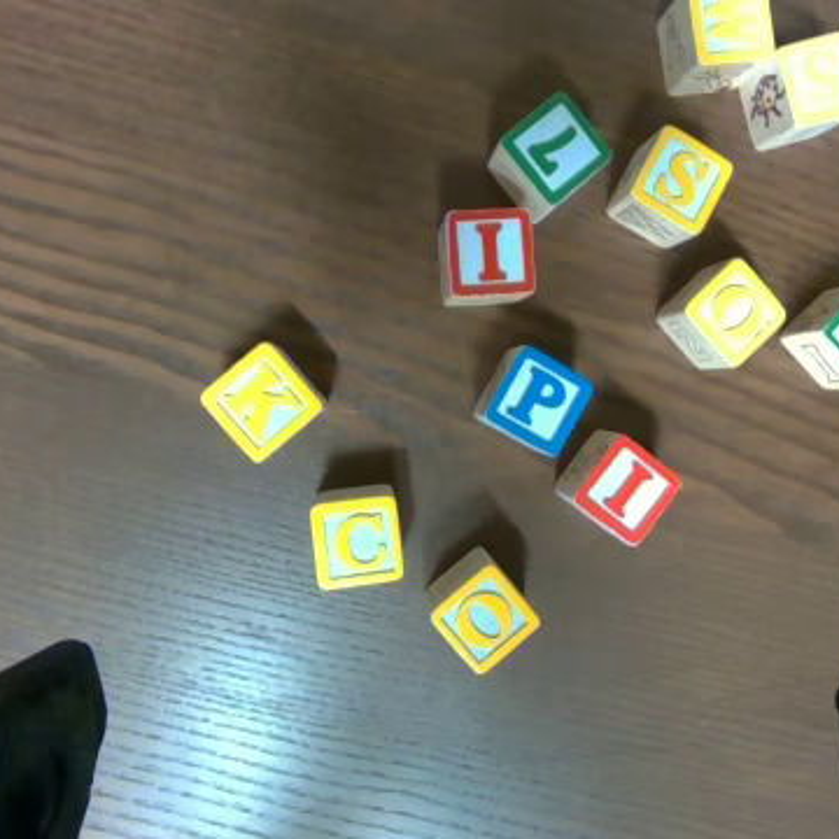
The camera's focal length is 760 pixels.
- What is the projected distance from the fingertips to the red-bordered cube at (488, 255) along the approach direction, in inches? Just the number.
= 7.4
